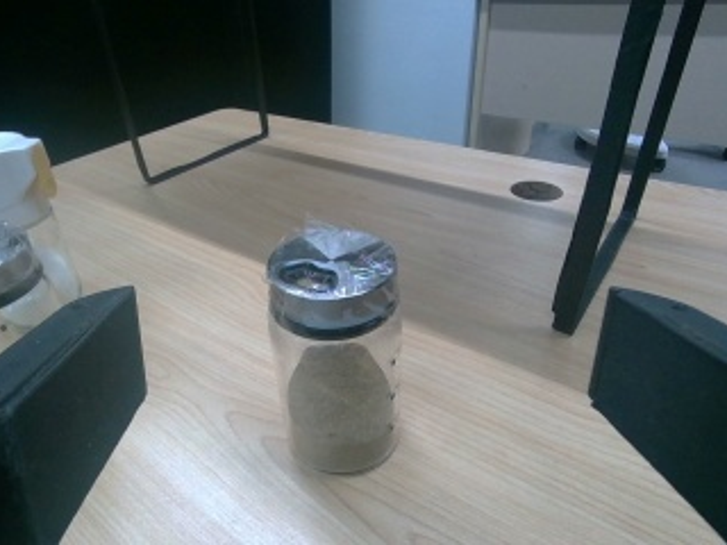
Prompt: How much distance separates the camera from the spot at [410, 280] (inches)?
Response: 17.3 in.

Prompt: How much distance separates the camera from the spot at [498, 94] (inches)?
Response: 68.4 in.

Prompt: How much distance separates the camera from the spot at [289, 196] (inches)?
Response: 23.6 in.

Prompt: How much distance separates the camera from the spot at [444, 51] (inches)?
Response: 68.5 in.

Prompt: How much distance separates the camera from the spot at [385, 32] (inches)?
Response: 71.6 in.

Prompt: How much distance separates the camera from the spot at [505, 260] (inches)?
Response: 18.3 in.

